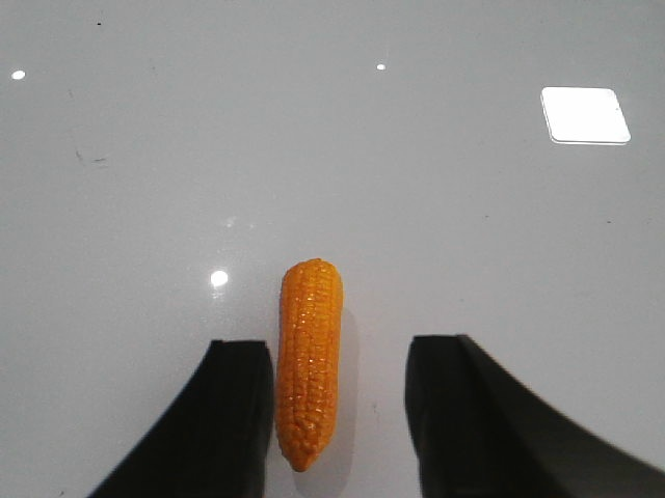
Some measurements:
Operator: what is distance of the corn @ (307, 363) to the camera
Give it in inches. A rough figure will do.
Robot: About 13 inches.
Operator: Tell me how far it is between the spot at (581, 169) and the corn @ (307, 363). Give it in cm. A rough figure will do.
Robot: The distance is about 31 centimetres.
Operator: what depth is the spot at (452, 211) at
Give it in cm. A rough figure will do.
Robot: The camera is 44 centimetres from the spot at (452, 211).
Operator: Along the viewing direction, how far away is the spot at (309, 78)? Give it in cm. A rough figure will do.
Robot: Depth: 54 centimetres.
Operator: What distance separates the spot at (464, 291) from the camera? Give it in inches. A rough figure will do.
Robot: Around 15 inches.
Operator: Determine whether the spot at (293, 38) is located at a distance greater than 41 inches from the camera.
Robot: No
